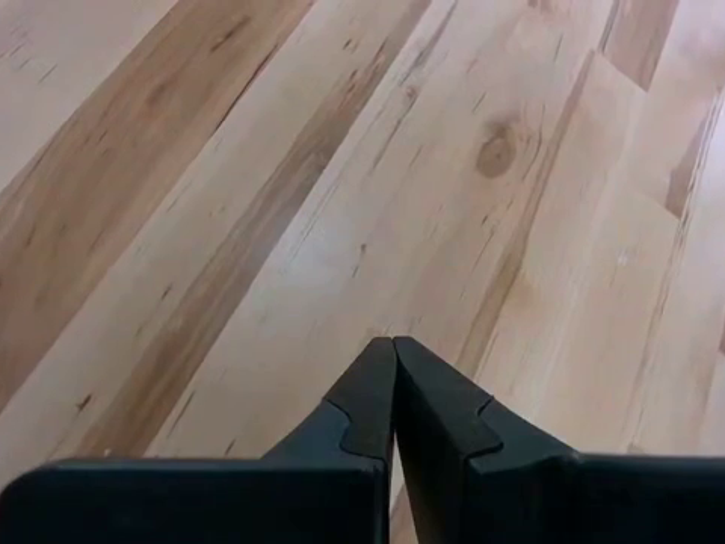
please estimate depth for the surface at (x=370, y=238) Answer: I'd estimate 20.5 cm.
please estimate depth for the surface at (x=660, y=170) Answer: I'd estimate 27.4 cm.
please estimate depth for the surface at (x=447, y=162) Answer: I'd estimate 22.7 cm.
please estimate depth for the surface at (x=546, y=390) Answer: I'd estimate 21.6 cm.
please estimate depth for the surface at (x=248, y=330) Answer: I'd estimate 18.0 cm.
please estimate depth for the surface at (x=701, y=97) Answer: I'd estimate 30.1 cm.
